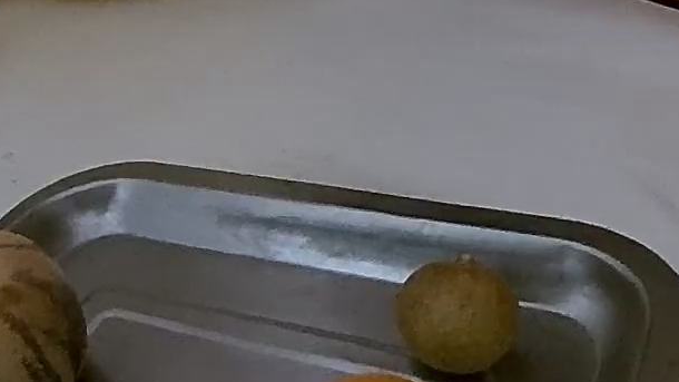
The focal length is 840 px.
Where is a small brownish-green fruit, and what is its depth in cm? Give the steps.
Pixel: (455, 314)
Endpoints: (398, 328), (519, 307)
Span in pixels = √((519 − 398)² + (328 − 307)²) = 123 px
Real span ≈ 2.8 cm
Depth = focal length × real span ÷ span in pixels = 840 × 2.8 ÷ 123 = 19.1 cm
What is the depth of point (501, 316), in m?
0.181
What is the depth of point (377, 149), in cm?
29.3
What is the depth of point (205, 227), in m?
0.245
